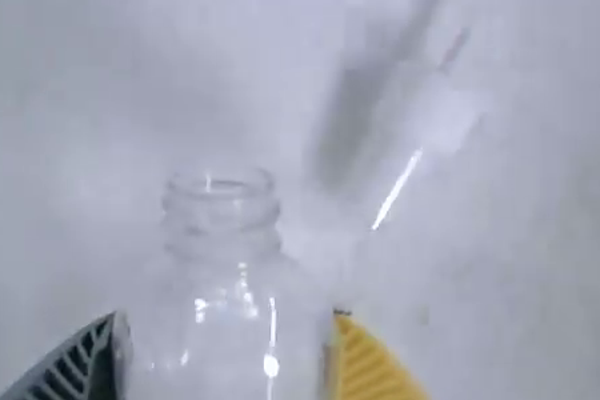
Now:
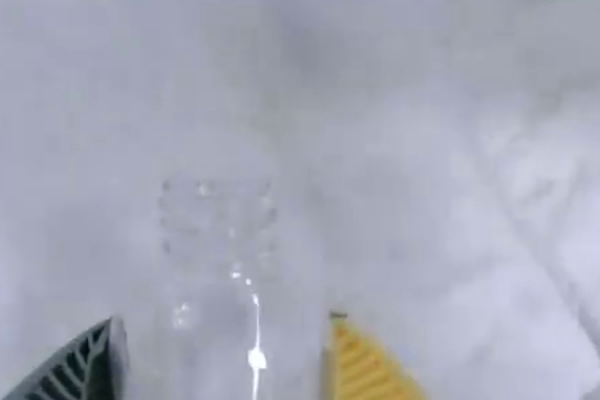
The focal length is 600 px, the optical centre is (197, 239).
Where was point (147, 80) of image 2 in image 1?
[575, 147]
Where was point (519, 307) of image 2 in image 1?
out of view
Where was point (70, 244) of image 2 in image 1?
[415, 256]
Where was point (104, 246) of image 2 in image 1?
[445, 271]
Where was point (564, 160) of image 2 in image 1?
out of view
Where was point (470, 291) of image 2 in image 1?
out of view
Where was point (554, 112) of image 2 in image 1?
out of view
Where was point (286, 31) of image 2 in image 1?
out of view
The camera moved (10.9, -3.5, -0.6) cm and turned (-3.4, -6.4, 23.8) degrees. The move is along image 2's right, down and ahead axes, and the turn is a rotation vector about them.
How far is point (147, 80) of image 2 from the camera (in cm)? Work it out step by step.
Match in image 1: (575, 147)
Lens distortion: small
Without the rotation = (575, 147) rotated by (3.4, 6.4, -23.8) degrees = (596, -72)
Parallax in x = 596 - 147 = 449 px
Pixels from centre = 596 - 197 = 399 px
Depth = (focal length · move right - pixels from centre · move ahead) / parallax = (600 · 10.9 - 399 · (-0.6)) / 449 = (6540 - (-239.4)) / 449 = 6779.4 / 449 = 15.1 cm
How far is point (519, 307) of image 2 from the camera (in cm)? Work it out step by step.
Match in image 1: out of view, so can't triangulate
Depth ≈ 16.6 cm
